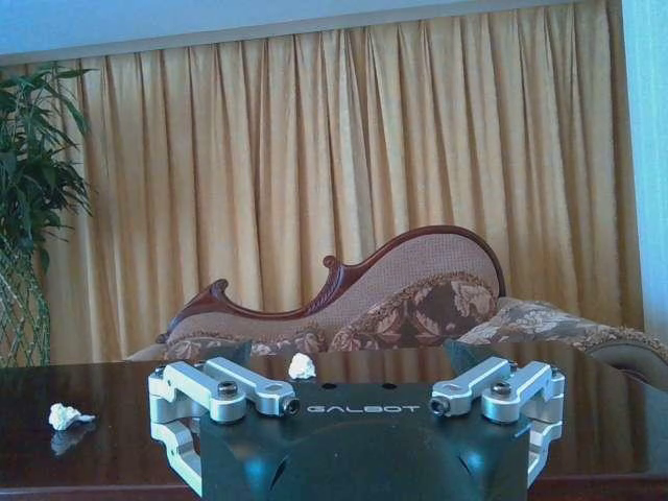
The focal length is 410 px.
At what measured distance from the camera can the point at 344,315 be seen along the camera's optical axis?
1912 millimetres

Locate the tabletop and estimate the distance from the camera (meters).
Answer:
(115, 439), 0.490 meters

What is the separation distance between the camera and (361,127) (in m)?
2.503

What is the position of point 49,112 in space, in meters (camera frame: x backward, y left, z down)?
(-2.276, 1.577, -0.794)

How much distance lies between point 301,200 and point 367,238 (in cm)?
47.4

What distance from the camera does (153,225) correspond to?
258.4 cm

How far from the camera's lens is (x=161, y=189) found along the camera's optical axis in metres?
2.576

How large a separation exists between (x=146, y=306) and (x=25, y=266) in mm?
744

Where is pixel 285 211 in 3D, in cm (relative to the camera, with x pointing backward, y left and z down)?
(-253.2, 27.3, -25.9)

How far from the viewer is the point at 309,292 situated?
2535 mm

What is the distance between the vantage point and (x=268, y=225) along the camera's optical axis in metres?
2.560

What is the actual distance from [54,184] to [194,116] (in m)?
0.944

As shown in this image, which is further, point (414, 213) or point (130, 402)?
point (414, 213)

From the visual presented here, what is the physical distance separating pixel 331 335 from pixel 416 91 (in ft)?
5.271

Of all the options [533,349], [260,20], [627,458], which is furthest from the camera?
[260,20]

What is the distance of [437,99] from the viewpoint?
8.158 ft

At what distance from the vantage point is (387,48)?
247.9cm

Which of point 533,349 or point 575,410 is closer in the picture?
point 575,410
